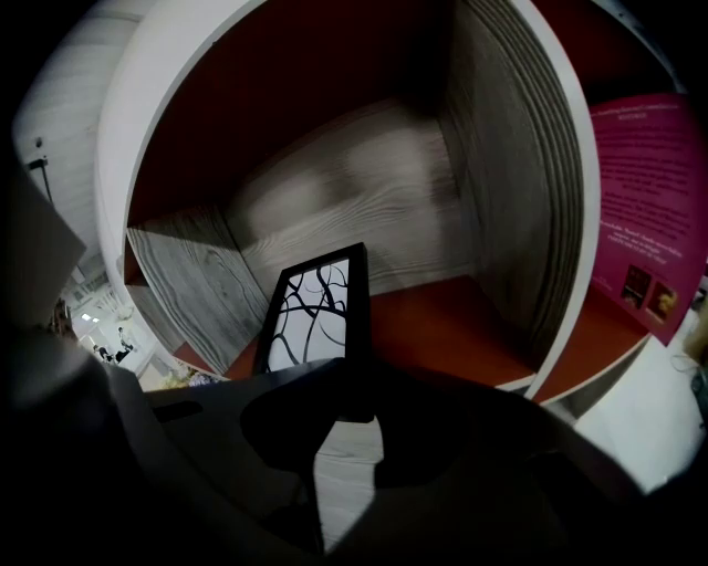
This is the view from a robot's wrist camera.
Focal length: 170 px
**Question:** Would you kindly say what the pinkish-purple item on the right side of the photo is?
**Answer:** It is a sheet or board printed with text and small pictures.

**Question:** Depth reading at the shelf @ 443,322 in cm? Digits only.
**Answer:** 13.0

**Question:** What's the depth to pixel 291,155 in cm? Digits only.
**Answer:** 14.0

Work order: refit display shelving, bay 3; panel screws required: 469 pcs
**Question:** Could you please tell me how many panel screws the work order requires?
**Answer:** 469 pcs

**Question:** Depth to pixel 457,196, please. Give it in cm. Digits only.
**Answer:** 13.5

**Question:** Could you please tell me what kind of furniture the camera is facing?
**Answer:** A shelving unit with wood-grain panels

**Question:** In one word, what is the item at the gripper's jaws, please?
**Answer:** Frame

